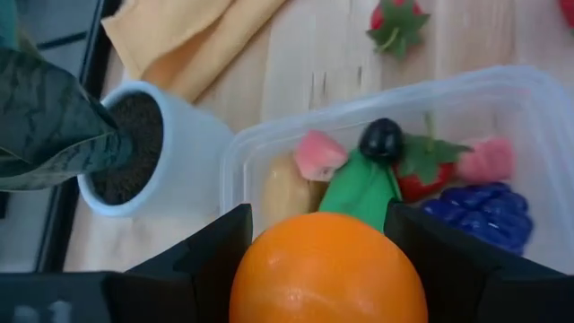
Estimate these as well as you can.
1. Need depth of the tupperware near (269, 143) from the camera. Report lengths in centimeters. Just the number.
18.1
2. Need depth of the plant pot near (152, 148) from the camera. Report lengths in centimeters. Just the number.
18.8
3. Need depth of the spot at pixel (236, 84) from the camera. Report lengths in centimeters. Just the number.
25.9
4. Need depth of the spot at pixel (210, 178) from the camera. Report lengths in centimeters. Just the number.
21.4
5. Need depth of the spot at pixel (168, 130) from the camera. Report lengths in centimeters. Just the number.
17.8
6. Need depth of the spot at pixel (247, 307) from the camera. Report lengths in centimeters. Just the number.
6.7
